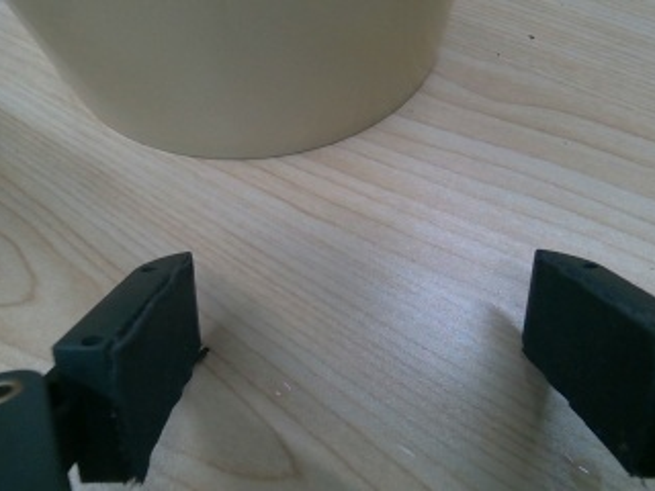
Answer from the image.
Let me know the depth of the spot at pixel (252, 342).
Roughly 0.103 meters.
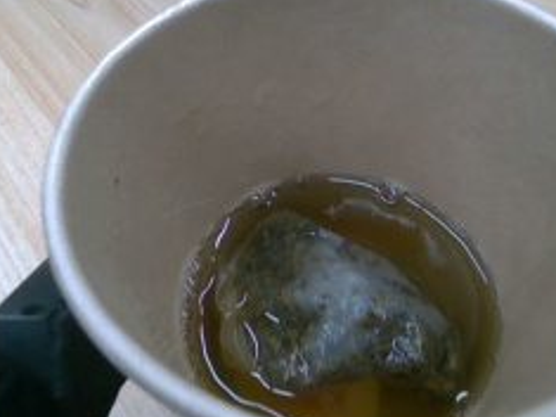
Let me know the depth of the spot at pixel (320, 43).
Roughly 0.075 meters.
